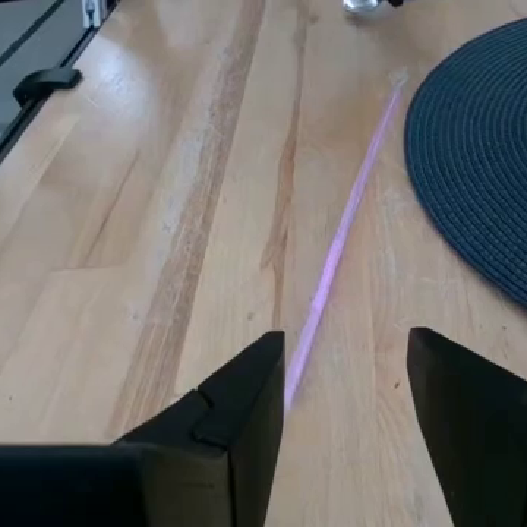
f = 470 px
Would the hand remain short of the thin pink straw following a 20 cm forward move along its axis?

no

hand lined up w/ the thin pink straw to within 3.1 cm?

no

